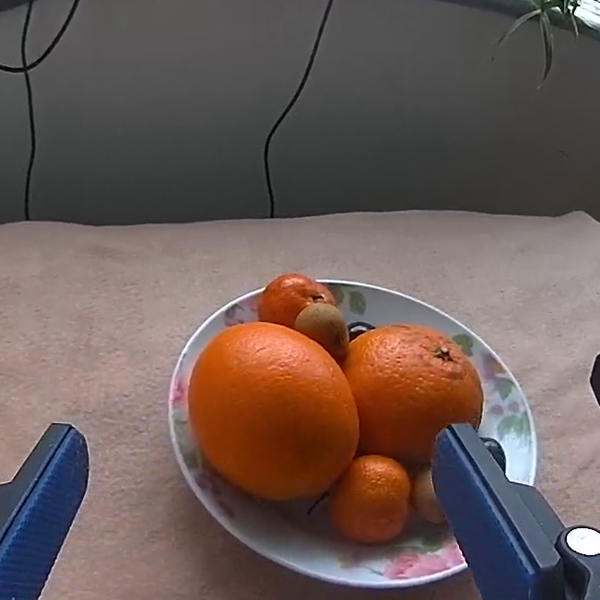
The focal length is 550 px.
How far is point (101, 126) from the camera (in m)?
0.47
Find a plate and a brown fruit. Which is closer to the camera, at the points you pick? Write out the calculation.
Plate: at (293, 535), depth: about 20.4 cm
Brown fruit: at (317, 321), depth: about 24.6 cm
Compare the depths: 20.4 < 24.6
Closer to the camera: plate
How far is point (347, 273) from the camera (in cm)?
37.7
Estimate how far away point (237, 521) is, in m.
0.20
